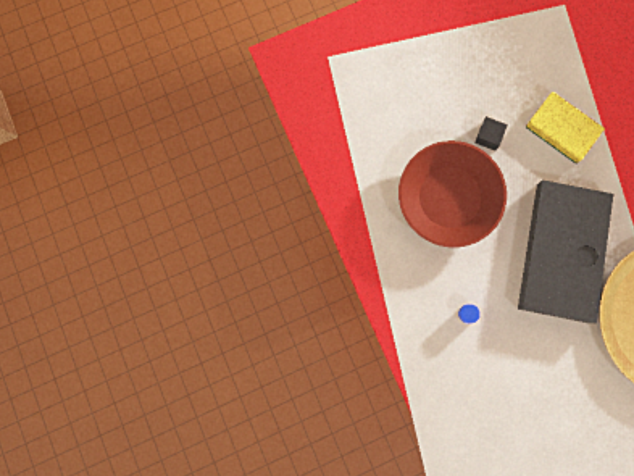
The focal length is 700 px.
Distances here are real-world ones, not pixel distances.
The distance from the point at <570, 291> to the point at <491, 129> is 24.7 cm.
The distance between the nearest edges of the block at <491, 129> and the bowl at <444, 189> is 1.5 cm.
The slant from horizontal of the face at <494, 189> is 48°.
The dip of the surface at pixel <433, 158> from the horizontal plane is 47°.
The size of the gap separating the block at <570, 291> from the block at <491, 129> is 7.6 cm.
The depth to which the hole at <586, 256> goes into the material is 0.4 cm.
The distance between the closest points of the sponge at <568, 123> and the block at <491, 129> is 3.3 cm.
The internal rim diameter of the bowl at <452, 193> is 14.3 cm.
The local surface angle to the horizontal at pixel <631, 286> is 0°.
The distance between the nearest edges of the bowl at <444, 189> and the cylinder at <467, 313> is 7.7 cm.
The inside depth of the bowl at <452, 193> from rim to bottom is 3.1 cm.
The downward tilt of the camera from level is 82°.
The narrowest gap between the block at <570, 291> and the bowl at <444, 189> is 4.5 cm.
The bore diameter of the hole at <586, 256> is 3.0 cm.
